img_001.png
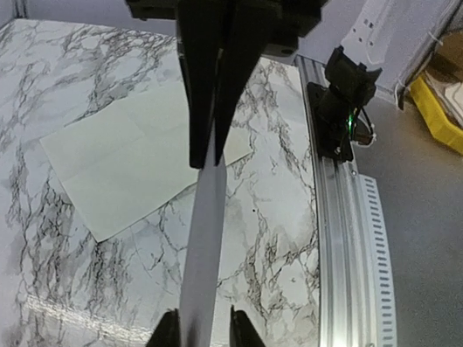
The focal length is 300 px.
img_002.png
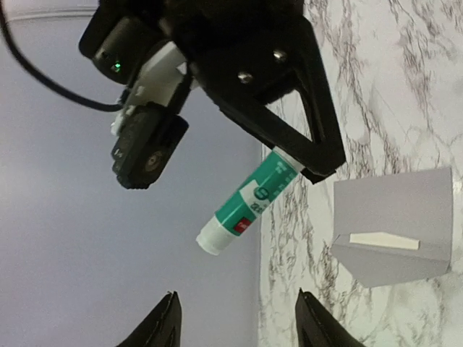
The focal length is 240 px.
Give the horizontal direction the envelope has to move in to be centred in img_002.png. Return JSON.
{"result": "left"}
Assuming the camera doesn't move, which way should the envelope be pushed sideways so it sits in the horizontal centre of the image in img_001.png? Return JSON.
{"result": "right"}
